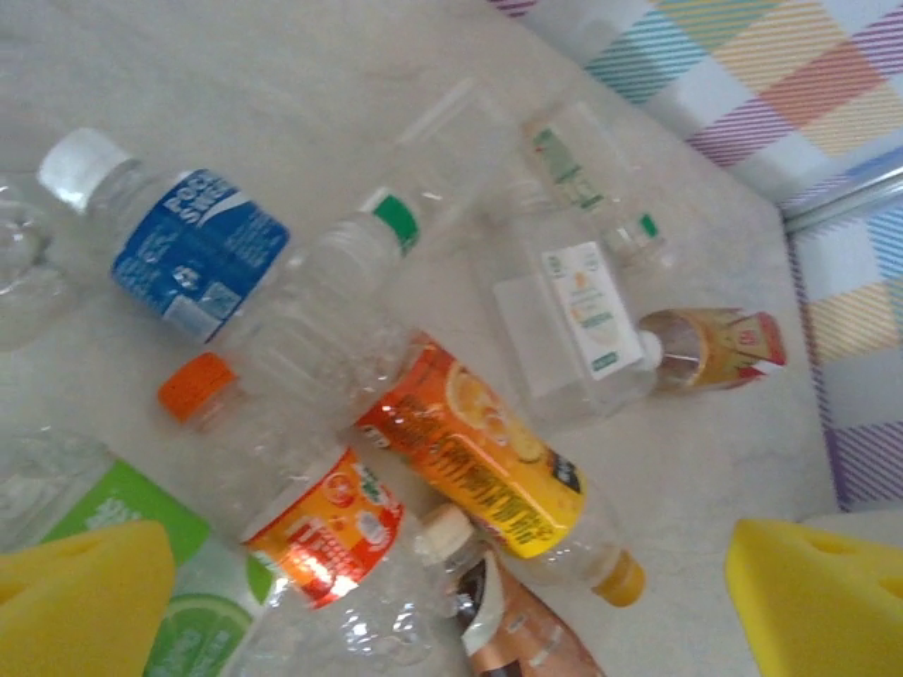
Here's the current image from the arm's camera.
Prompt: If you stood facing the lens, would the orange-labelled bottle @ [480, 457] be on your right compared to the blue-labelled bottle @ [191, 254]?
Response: no

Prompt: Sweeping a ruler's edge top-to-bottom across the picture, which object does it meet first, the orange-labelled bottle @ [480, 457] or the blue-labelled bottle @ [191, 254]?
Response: the blue-labelled bottle

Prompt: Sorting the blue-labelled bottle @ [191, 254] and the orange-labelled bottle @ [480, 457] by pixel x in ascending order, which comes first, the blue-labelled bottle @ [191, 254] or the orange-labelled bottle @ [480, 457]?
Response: the blue-labelled bottle

